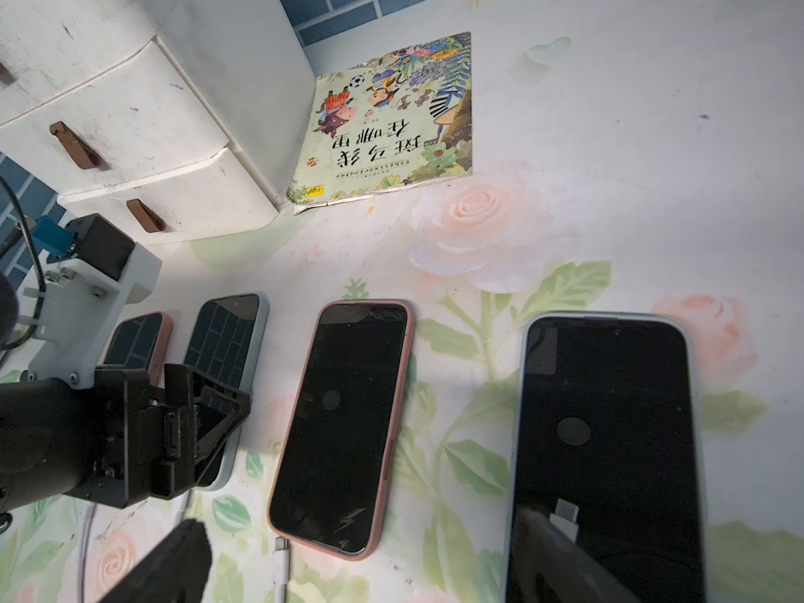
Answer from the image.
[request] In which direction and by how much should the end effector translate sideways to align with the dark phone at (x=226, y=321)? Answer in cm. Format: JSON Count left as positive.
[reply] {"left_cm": 11.2}
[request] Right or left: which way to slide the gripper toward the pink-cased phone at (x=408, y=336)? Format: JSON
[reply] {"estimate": "right"}
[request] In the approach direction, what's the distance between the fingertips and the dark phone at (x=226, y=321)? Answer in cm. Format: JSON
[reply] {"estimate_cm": 21.7}
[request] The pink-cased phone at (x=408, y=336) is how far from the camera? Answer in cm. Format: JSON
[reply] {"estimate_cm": 23.8}
